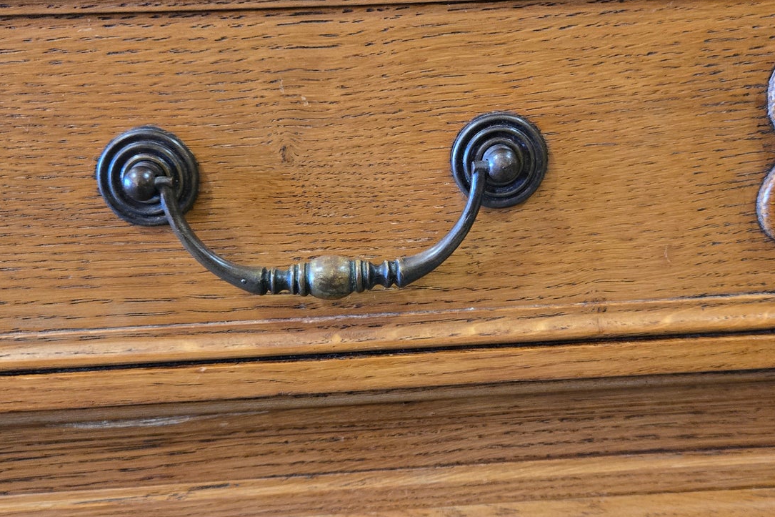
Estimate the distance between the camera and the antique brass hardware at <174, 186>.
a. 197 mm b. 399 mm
b
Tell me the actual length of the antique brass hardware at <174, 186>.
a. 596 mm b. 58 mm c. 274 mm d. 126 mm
d
